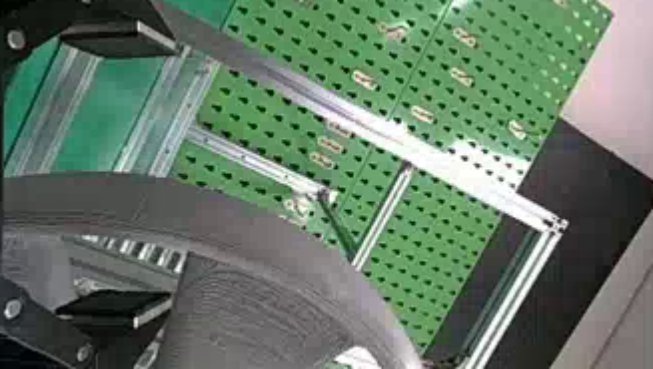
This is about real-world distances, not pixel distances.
Point (x=266, y=136) lies at a distance from point (x=254, y=106) of about 0.08 m.
Seen from the camera, point (x=266, y=136) lies at a depth of 1.17 m.
Measured from the camera, point (x=640, y=234) is 1.61 m away.
From the lens, point (x=254, y=106) is about 1.15 m away.
